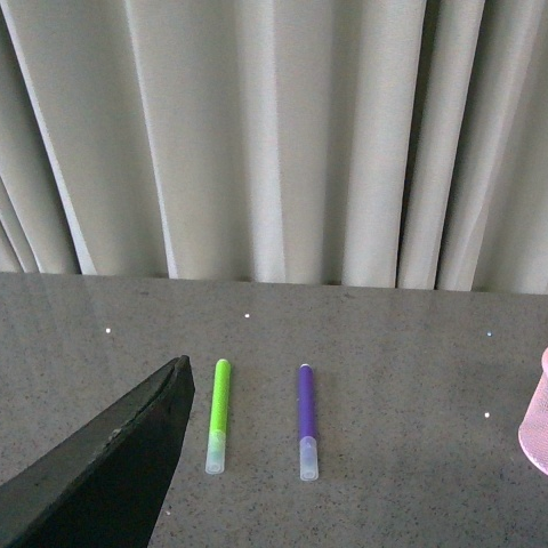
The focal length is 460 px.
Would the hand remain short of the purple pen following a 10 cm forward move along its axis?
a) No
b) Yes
b) Yes
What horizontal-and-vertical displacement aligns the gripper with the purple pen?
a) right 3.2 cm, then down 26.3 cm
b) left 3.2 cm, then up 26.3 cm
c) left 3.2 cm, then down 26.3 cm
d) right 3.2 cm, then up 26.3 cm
c) left 3.2 cm, then down 26.3 cm
